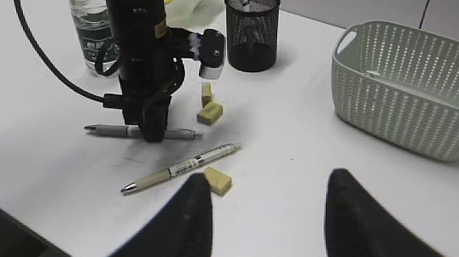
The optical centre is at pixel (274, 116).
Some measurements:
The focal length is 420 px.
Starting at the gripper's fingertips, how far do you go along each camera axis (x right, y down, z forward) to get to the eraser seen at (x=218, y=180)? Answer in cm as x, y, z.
(-6.0, 4.6, 33.4)
